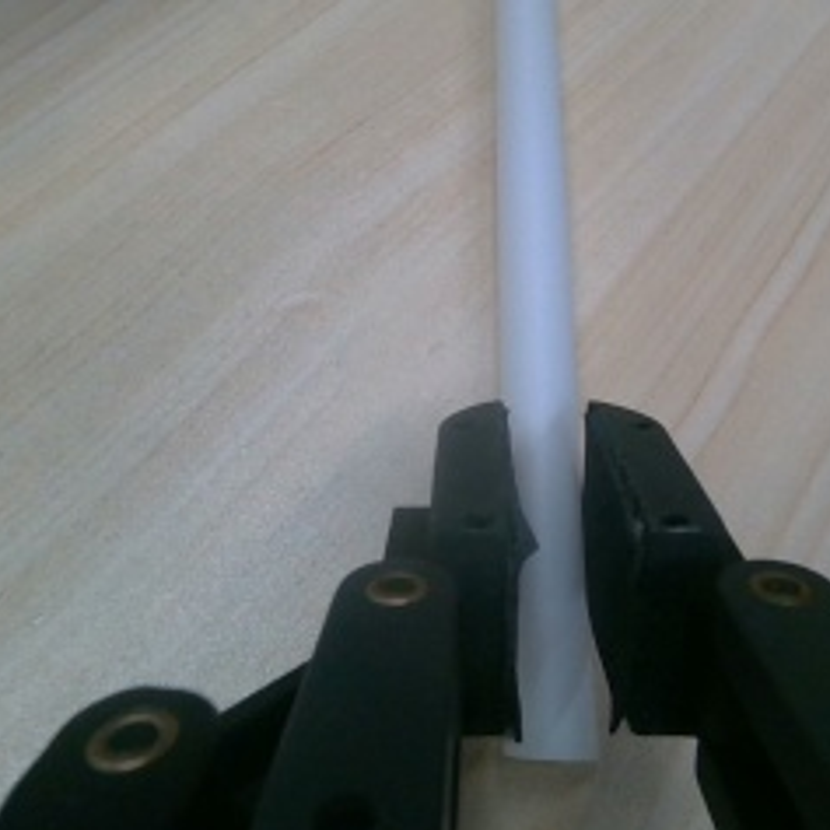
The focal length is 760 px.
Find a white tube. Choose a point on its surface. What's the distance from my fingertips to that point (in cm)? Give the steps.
Where the fingertips would meet: at (537, 471), depth ~ 11.4 cm
White tube: at (537, 309), depth ~ 11.2 cm
Ahead = object depth - fingertip depth = 11.2 - 11.4 = -0.2 cm
Right of the fingertips ~ 0.0 cm
Down from the fingertips ~ -2.4 cm
Total distance = sqrt(ahead**2 + right**2 + down**2) = sqrt((-0.2)**2 + 0.0**2 + (-2.4)**2) = 2.4 cm
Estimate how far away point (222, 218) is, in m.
0.132
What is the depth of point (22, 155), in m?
0.131
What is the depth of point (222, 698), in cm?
10.0
